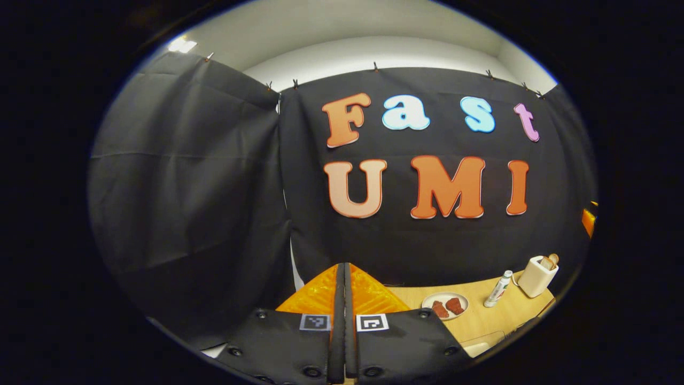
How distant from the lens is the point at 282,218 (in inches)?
41.10

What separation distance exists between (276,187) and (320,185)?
0.912 feet

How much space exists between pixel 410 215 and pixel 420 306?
475mm

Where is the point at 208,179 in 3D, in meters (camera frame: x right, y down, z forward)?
(-0.551, -0.069, 0.552)

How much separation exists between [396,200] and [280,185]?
71.7 centimetres

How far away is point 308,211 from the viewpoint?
1060 millimetres

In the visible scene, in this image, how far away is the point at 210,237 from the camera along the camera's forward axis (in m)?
0.53

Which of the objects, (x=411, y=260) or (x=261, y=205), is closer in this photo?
(x=411, y=260)

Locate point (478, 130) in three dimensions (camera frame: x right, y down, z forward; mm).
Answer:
(642, -338, 552)

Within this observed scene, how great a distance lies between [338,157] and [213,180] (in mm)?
656

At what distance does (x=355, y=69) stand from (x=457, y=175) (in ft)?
3.49

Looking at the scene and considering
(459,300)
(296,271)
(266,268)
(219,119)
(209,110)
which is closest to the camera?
(459,300)

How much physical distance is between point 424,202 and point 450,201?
122 millimetres

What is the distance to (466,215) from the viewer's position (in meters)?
0.61

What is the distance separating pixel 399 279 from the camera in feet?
2.54

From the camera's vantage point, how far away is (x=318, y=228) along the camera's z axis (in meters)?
1.04

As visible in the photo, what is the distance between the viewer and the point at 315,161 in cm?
104.3

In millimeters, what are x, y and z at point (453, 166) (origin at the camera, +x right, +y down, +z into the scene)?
(500, -144, 633)

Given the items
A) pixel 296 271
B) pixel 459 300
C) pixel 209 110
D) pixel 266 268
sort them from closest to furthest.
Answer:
pixel 459 300
pixel 209 110
pixel 266 268
pixel 296 271

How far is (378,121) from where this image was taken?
80.1cm

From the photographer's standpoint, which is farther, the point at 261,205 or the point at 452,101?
the point at 261,205

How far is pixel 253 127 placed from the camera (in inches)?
33.45

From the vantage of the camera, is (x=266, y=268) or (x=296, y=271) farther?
(x=296, y=271)
